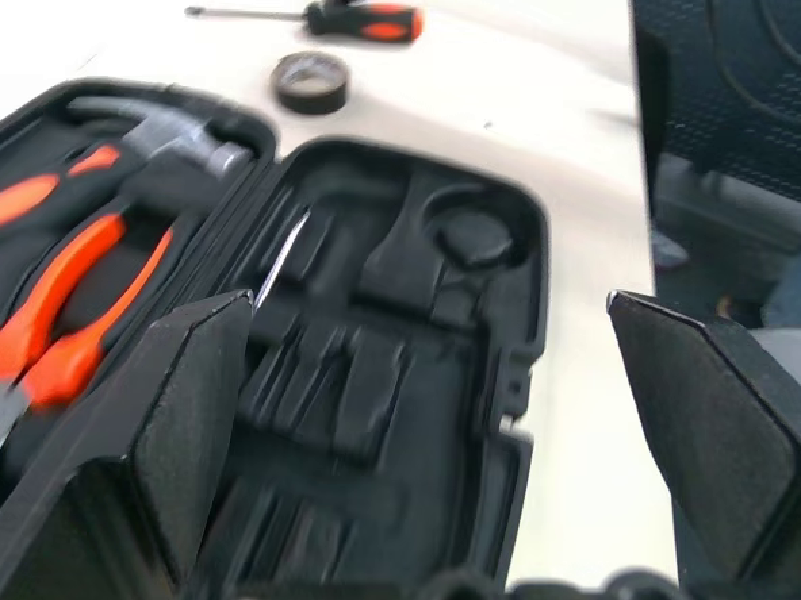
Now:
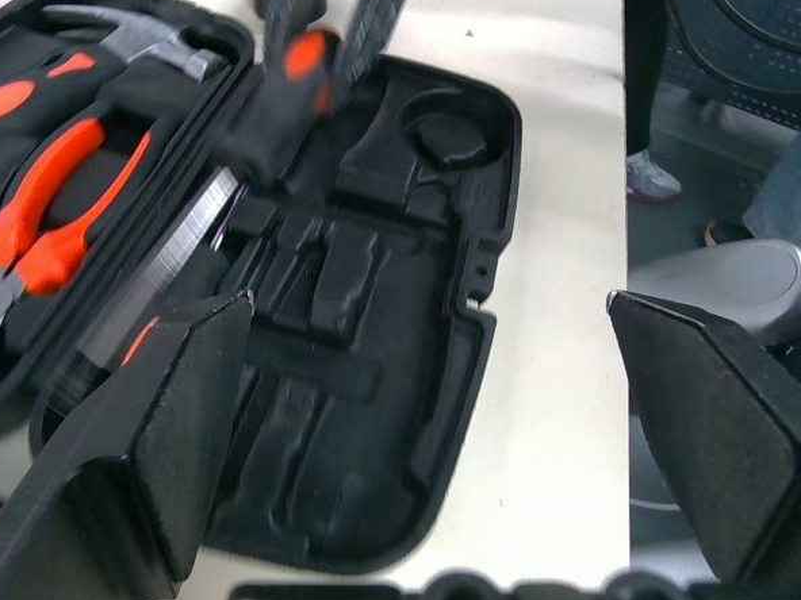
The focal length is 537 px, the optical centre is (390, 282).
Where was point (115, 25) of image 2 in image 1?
[141, 117]
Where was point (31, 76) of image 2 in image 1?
[54, 171]
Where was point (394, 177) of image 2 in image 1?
[420, 280]
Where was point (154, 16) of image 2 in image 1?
[181, 109]
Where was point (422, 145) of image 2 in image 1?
[447, 243]
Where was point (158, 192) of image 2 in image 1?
[177, 295]
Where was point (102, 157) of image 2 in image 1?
[121, 255]
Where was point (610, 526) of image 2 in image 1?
out of view
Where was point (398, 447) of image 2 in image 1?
hidden
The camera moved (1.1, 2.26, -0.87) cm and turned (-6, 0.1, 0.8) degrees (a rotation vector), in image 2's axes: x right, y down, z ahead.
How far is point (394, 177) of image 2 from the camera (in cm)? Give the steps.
Same point in image 1: (420, 280)
Lens distortion: small
With the camera's turn undone = (420, 280) rotated by (6, -0.1, -0.8) degrees = (419, 223)
Disparity in y = 223 − 177 = 46 px
Pixels from centre = 223 − 282 = -59 px
Depth = (focal length × move down − pixels from centre × move ahead) ÷ disparity = (537 × 2.26 − (-59) × (-0.87)) ÷ 46 = (1213.62 − 51.33) ÷ 46 = 1162.29 ÷ 46 = 25.3 cm
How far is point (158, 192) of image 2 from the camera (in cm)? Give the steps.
Same point in image 1: (177, 295)
Lens distortion: small
With the camera's turn undone = (177, 295) rotated by (6, -0.1, -0.8) degrees = (175, 242)
Disparity in y = 242 − 192 = 50 px
Pixels from centre = 242 − 282 = -40 px
Depth = (focal length × move down − pixels from centre × move ahead) ÷ disparity = (537 × 2.26 − (-40) × (-0.87)) ÷ 50 = (1213.62 − 34.8) ÷ 50 = 1178.82 ÷ 50 = 23.6 cm
